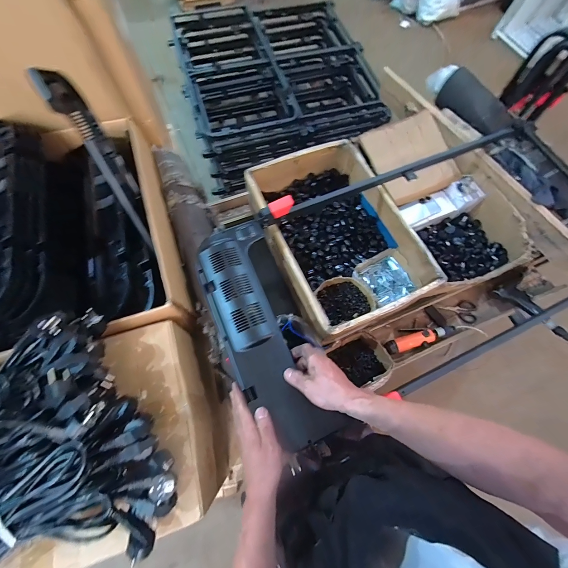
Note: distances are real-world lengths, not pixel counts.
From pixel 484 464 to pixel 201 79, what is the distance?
196.1cm

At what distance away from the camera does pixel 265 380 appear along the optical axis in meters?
0.53

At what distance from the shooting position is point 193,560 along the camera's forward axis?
43.62 inches

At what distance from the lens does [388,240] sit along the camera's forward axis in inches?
32.93

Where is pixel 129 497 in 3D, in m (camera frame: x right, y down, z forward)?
(-0.228, 0.315, 0.403)

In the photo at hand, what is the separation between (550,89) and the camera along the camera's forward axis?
100.7 cm

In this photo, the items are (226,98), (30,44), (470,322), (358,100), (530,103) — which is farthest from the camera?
(358,100)

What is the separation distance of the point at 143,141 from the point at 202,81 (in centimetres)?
109.9

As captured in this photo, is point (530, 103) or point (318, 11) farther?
point (318, 11)

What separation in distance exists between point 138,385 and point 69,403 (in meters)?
0.12

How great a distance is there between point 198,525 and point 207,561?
0.447 feet

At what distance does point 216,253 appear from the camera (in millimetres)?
600

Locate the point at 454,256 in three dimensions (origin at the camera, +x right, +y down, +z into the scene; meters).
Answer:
(0.546, -0.089, 0.873)

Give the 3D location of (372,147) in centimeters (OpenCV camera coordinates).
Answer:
(28.9, -44.7, 89.5)

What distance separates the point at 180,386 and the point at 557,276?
1.14m

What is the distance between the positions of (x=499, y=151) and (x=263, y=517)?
117.8 centimetres

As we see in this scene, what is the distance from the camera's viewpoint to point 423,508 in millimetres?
303

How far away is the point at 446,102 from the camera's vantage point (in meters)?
1.02

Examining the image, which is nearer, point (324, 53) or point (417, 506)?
point (417, 506)

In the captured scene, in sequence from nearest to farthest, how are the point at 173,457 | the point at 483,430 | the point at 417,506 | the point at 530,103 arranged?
the point at 417,506 → the point at 483,430 → the point at 173,457 → the point at 530,103

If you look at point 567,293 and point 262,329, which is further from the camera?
point 567,293

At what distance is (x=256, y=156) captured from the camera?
1698mm

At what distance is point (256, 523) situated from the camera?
398 millimetres
